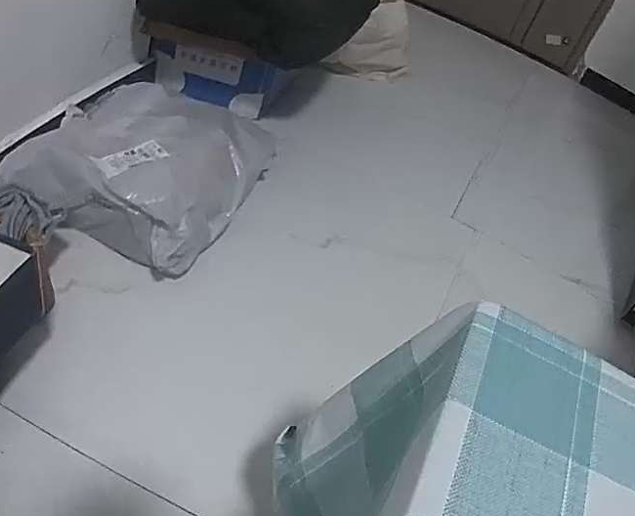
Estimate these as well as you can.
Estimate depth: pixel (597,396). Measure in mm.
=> 310 millimetres
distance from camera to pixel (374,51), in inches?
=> 58.1 inches
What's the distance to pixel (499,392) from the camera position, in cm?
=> 29.5 centimetres
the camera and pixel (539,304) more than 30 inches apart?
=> Yes
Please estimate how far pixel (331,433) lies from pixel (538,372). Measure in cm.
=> 18.5 centimetres
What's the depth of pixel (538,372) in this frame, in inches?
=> 12.3 inches
